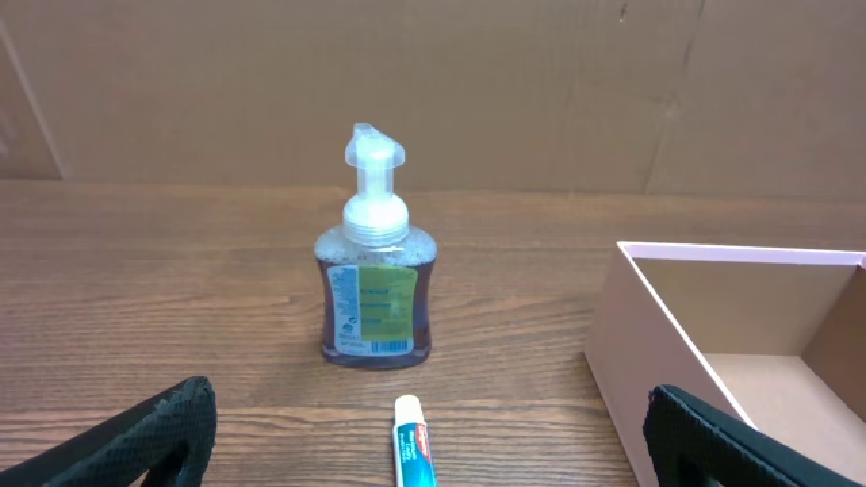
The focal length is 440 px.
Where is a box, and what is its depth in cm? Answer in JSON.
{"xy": [732, 322], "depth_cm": 34.9}
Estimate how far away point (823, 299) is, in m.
0.331
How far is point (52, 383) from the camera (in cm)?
29.8
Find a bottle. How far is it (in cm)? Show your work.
Position in the image: (376, 250)
Edge pixels: (316, 243), (436, 250)
Size in pixels = sqrt((436 - 316)**2 + (250 - 243)**2) = 120 px
Actual size ~ 7.9 cm
Depth = focal length * actual size / size in pixels = 440 * 7.9 / 120 = 29.0 cm
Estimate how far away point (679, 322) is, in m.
0.347
